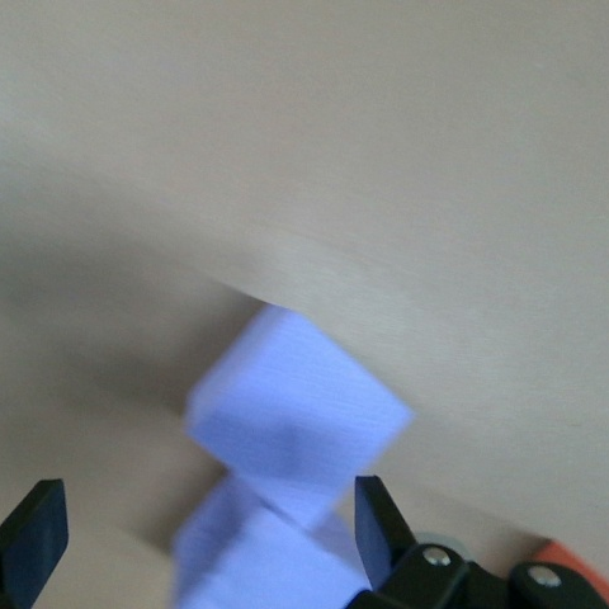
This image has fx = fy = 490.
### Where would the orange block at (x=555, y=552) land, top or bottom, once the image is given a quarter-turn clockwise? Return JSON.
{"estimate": "bottom"}

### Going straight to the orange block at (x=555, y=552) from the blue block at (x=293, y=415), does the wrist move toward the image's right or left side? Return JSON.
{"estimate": "right"}

